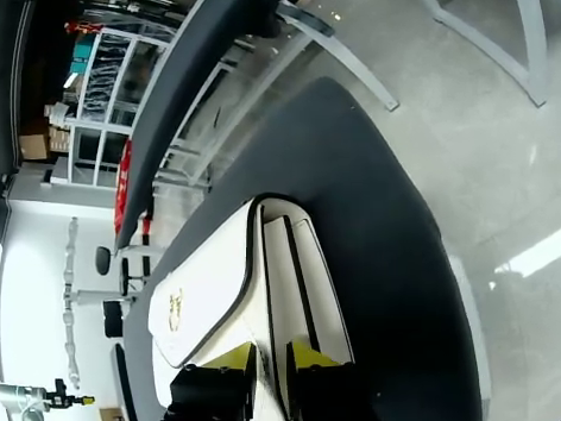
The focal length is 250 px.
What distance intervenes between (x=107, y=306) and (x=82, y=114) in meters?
2.086

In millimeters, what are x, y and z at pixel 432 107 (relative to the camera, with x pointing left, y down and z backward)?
(-585, -422, -797)

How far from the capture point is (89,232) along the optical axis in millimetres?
2909

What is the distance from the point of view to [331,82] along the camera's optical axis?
0.181m

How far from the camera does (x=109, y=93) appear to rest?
1.986 metres

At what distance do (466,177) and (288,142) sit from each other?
79.3 centimetres

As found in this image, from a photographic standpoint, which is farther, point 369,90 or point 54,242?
point 54,242

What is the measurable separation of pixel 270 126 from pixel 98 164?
11.845ft

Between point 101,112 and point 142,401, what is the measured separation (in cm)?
280.1

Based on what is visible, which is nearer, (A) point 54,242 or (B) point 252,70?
(B) point 252,70

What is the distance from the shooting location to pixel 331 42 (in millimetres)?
656

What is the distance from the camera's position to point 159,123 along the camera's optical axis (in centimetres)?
75.0

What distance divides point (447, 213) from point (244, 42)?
2248 mm

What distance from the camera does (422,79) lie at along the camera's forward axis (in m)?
0.829

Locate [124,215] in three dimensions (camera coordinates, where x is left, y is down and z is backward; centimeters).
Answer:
(76.5, 0.2, -107.1)

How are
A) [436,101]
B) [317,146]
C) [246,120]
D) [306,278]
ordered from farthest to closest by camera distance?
[246,120]
[436,101]
[317,146]
[306,278]

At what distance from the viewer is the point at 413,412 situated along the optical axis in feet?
0.279

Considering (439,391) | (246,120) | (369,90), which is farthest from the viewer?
(246,120)

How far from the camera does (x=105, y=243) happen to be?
300.8 centimetres

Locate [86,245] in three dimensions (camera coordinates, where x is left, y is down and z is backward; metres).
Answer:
(2.759, 0.390, -2.782)

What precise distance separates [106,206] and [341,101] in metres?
4.013

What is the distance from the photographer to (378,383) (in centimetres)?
10.6

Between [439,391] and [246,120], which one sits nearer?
[439,391]
